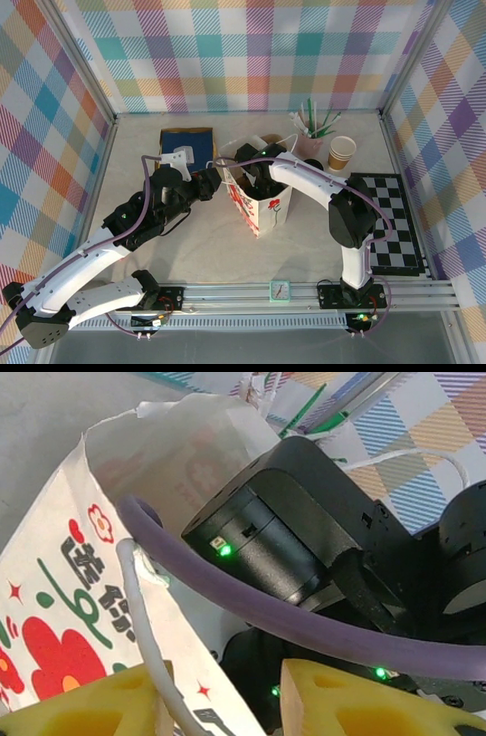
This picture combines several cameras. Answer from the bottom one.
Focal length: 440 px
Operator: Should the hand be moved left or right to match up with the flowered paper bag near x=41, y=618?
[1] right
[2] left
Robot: [2] left
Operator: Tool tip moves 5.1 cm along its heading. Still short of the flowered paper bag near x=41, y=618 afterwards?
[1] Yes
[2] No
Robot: [1] Yes
